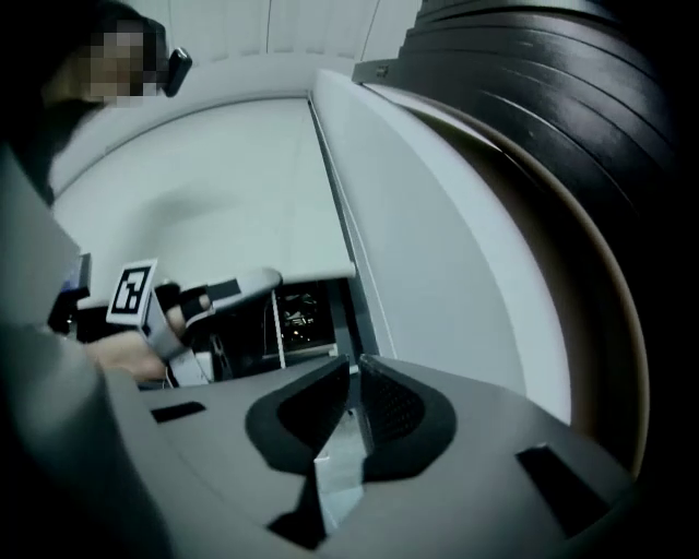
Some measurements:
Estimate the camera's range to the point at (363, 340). 0.290 meters
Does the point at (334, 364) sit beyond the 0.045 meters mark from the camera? yes
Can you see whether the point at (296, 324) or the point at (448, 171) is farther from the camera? the point at (296, 324)
